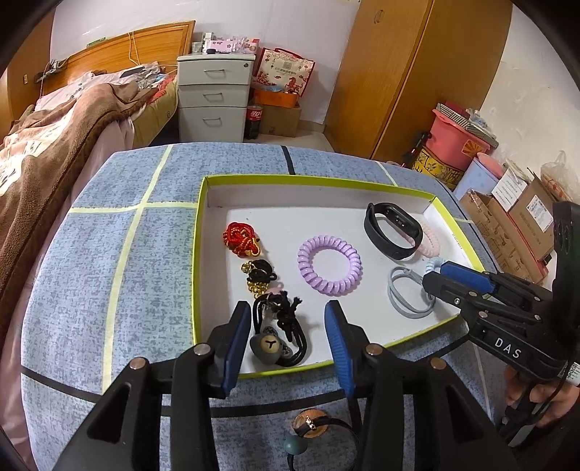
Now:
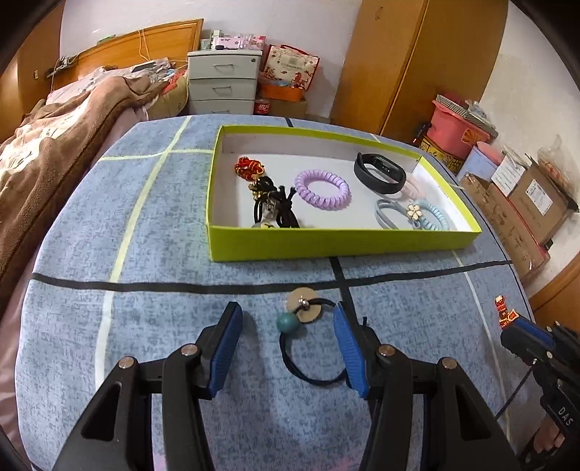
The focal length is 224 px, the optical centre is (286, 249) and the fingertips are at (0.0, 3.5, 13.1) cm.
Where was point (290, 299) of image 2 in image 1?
[296, 421]
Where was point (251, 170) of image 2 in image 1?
[245, 247]
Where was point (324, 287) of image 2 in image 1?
[331, 399]
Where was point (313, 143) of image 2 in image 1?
[317, 193]
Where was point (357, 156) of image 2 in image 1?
[369, 208]
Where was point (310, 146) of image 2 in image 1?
[313, 196]
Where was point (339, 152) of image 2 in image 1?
[346, 200]
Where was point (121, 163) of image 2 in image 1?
[92, 220]
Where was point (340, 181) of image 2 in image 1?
[350, 250]
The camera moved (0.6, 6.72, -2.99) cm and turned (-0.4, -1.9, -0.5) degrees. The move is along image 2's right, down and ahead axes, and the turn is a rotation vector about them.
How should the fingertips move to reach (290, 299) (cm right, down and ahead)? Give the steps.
Match in image 1: (296, 421)
Lens distortion: too large to triangulate
Estimated depth ≈ 12.9 cm
Right of the camera = (x − centre x) × depth ÷ focal length = (290 − 286) × 12.9 ÷ 224 = 0.2 cm
Down from the camera = (y − centre y) × depth ÷ focal length = (299 − 249) × 12.9 ÷ 224 = 2.9 cm
Offset = (right, down, depth) − fingertips = (0.2, 2.9, 12.9) − (0.0, 3.5, 13.1) = (0.2, -0.6, -0.2) cm
If I closed now, would that point be between the fingertips? yes
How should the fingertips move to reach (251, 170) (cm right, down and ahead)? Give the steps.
Match in image 1: (245, 247)
Lens distortion: small
Corrected for the turn = (245, 247) rotated by (0.4, 1.9, 0.5) degrees = (253, 245)
Disparity in y = 245 − 170 = 75 px
Pixels from centre = 245 − 249 = -4 px
Depth = (focal length × move down − pixels from centre × move ahead) ÷ disparity = (224 × 6.72 − (-4) × (-2.99)) ÷ 75 = (1505.28 − 11.96) ÷ 75 = 1493.32 ÷ 75 = 19.9 cm
Right of the camera ≈ -3.3 cm
Down from the camera ≈ -7.5 cm
Offset = (right, down, depth) − fingertips = (-3.3, -7.5, 19.9) − (0.0, 3.5, 13.1) = (-3.3, -11.0, 6.8) cm
If I closed now, would that point be between the fingertips? no
